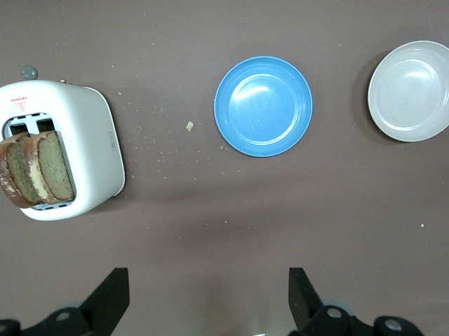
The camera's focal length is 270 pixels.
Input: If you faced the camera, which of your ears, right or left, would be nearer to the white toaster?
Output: right
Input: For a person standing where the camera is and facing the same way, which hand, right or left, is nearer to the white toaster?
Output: left
